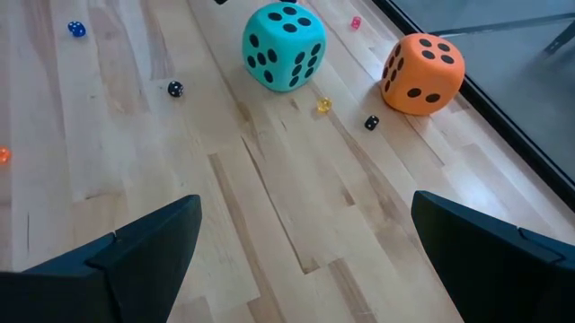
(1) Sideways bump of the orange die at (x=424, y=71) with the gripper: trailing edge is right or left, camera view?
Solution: left
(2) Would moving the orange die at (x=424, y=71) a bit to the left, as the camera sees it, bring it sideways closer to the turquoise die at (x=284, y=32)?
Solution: yes
